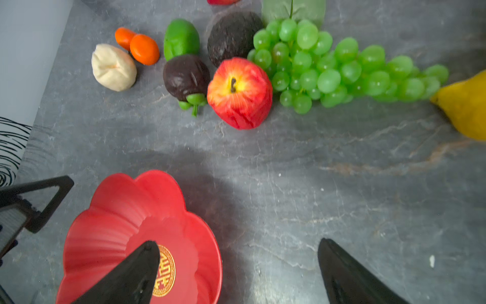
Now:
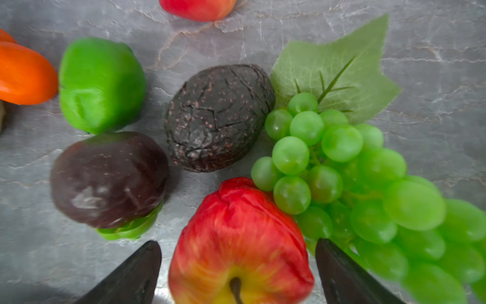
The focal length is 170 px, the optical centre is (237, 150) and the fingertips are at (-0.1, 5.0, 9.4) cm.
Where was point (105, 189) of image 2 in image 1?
[183, 74]
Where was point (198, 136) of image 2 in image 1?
[221, 48]
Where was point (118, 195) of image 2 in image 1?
[188, 75]
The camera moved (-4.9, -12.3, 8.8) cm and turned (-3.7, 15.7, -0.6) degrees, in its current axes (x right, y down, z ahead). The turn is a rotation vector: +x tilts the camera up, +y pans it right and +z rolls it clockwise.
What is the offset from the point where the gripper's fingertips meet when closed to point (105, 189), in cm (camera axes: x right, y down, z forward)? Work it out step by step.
Same point in image 1: (183, 74)
Lens distortion: small, but non-square pixels can throw off triangulation
Estimated depth ≈ 8.8 cm
Right of the camera = (x - centre x) · depth / focal length = (105 - 237) · 8.8 / 170 = -6.8 cm
Down from the camera = (y - centre y) · depth / focal length = (189 - 150) · 8.8 / 170 = 2.0 cm
From the fingertips = (right, down, depth) - fingertips = (-6.8, 2.0, 8.8) - (-0.1, 5.0, 9.4) = (-6.7, -3.0, -0.6) cm
Would closing now pinch that exact spot? no
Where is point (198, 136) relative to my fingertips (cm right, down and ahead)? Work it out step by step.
Same point in image 1: (221, 48)
Lens distortion: small, but non-square pixels can throw off triangulation
Estimated depth ≈ 8.9 cm
Right of the camera = (x - centre x) · depth / focal length = (198 - 237) · 8.9 / 170 = -2.0 cm
Down from the camera = (y - centre y) · depth / focal length = (136 - 150) · 8.9 / 170 = -0.7 cm
From the fingertips = (right, down, depth) - fingertips = (-2.0, -0.7, 8.9) - (-0.1, 5.0, 9.4) = (-1.9, -5.7, -0.5) cm
Would closing now pinch that exact spot? no
